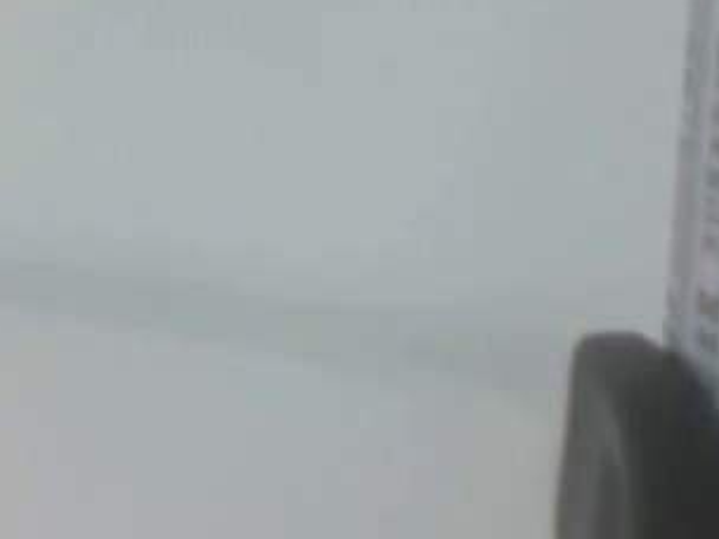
Tell me: the point at column 166, row 223 or the point at column 620, row 459, which is nearer the camera?
A) the point at column 166, row 223
B) the point at column 620, row 459
B
Tell me: the point at column 679, row 514 or the point at column 140, row 436, which is nearer the camera?
A) the point at column 140, row 436
B) the point at column 679, row 514
B
Tell me: the point at column 705, row 497 or the point at column 469, row 178, which is nearer the camera?
A) the point at column 705, row 497
B) the point at column 469, row 178
A
Tell me how far into the scene the point at column 145, row 218 sits, measured from the camera.
A) 66.1 centimetres
B) 96.8 centimetres
A
I need the actual distance from the point at column 145, row 218 to the point at column 679, row 514, not the on-screen one.
A) 30.3 centimetres
B) 112.8 centimetres
C) 58.4 centimetres
D) 15.7 centimetres
C
